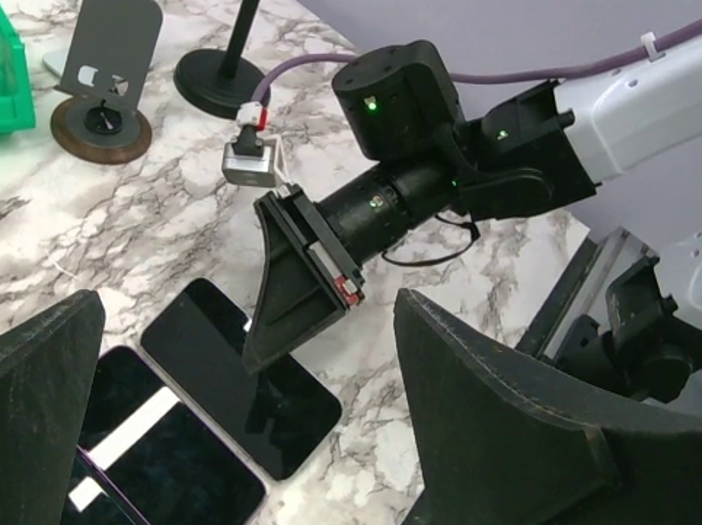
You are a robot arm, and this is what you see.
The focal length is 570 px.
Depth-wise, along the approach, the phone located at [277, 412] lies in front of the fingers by 0.084 metres.
